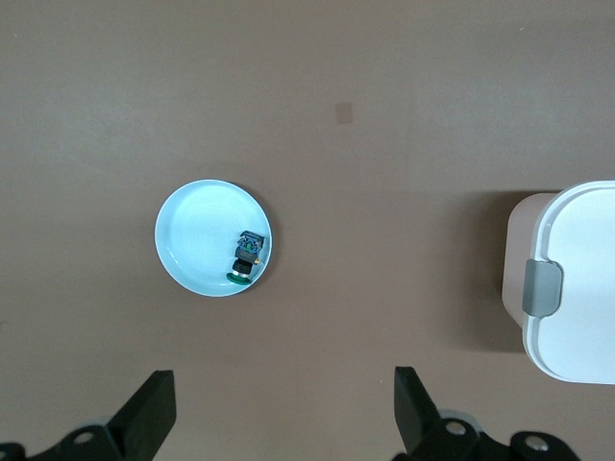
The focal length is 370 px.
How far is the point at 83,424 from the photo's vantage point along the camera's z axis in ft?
2.22

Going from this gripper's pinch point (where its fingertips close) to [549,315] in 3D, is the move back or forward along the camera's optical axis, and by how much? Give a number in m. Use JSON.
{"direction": "forward", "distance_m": 0.255}

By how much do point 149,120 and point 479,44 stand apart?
19.37 inches

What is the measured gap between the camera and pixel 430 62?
0.52m

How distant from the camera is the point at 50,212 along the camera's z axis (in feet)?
1.99

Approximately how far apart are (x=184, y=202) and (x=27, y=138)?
0.27 meters

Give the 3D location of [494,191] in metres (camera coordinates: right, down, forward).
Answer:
(0.271, -0.064, 0.547)

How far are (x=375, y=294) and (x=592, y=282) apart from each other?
28.0cm

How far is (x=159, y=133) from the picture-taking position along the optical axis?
570 millimetres

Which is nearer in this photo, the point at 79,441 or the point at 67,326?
the point at 79,441

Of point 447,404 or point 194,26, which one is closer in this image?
point 194,26

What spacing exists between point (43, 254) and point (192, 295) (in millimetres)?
264

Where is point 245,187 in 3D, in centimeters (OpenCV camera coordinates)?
(-10.0, -7.2, 57.5)

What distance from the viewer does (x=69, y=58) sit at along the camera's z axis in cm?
56.0

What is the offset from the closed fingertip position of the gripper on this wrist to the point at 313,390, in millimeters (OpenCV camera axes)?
(16, 202, 466)

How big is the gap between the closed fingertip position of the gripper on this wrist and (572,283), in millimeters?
391

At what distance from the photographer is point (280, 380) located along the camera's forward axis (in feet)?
2.07

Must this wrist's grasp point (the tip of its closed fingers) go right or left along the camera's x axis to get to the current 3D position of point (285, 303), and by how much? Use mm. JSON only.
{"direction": "left", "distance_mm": 30}

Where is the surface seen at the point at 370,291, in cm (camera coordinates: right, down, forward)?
(9.5, 9.0, 59.0)

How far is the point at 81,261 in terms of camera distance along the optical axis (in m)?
0.62

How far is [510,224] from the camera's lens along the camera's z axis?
0.53 metres

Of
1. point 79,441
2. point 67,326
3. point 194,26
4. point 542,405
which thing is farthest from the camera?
point 67,326

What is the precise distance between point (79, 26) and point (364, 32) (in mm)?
422

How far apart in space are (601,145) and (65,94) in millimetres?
797

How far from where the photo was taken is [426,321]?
1.941 ft

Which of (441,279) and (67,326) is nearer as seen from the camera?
(441,279)

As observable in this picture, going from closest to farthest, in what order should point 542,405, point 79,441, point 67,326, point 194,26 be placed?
point 79,441 → point 194,26 → point 542,405 → point 67,326
